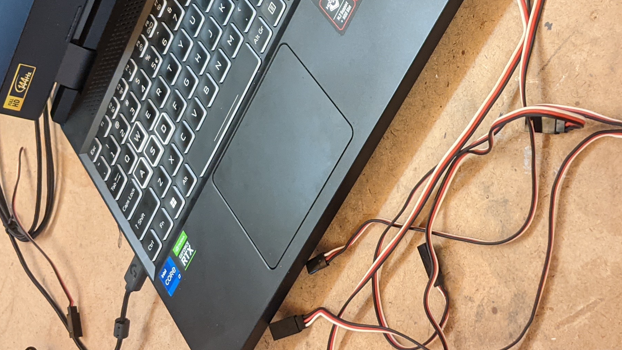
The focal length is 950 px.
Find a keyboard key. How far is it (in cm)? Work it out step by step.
Position in the image: (222, 110)
Edges: (194, 168), (252, 50)
Span in pixels = sqrt((252 - 194)^2 + (168 - 50)^2) = 131 px
Physical span: about 8.1 cm
Depth = focal length * physical span / span in pixels = 950 * 8.1 / 131 = 58.7 cm
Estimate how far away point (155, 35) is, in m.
0.633
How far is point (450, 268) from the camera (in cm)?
54.4
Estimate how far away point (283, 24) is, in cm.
55.4
